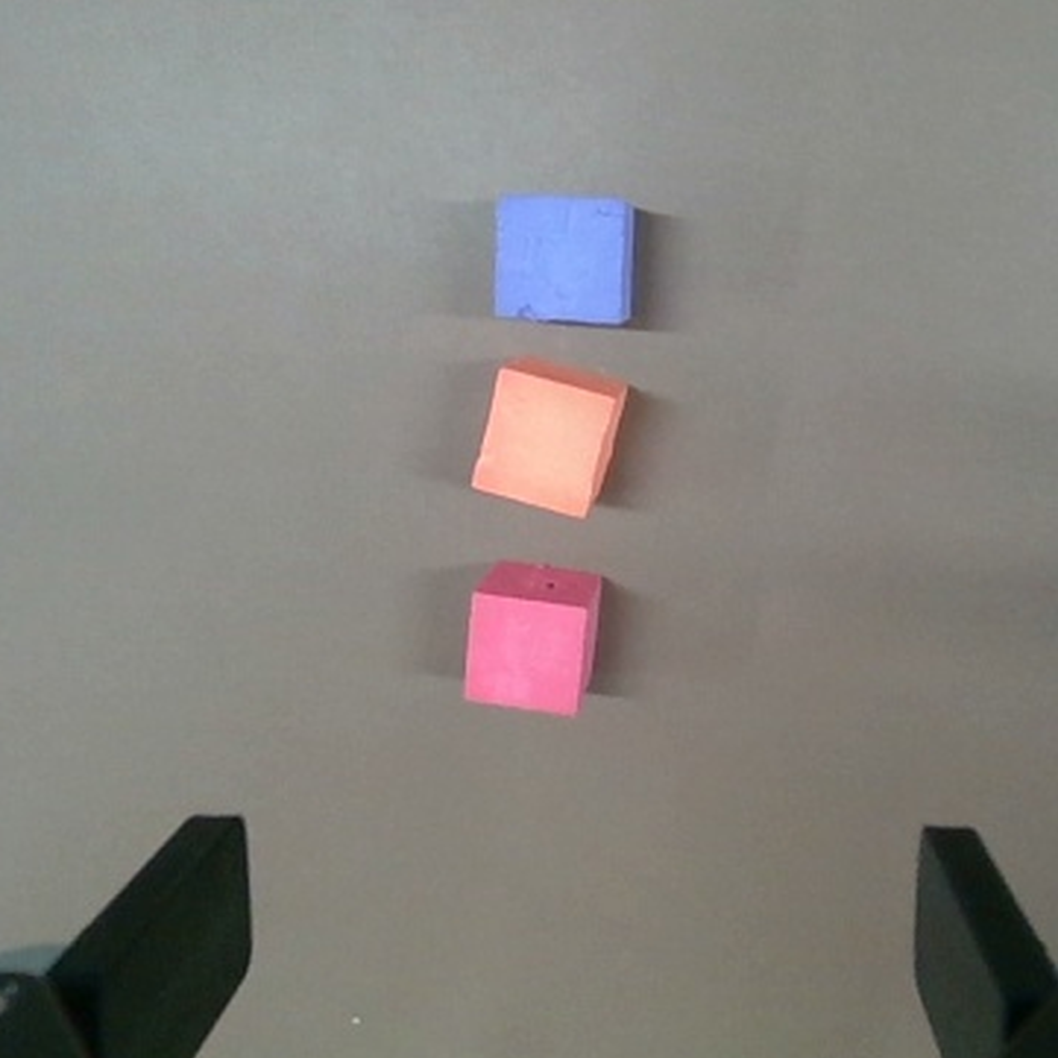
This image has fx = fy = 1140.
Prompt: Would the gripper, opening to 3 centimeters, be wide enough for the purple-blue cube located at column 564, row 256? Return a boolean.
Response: false

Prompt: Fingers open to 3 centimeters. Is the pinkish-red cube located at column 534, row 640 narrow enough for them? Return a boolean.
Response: false

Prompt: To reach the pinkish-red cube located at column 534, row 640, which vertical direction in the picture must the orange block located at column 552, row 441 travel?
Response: down

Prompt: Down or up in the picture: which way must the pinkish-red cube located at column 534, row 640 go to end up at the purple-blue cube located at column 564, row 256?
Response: up

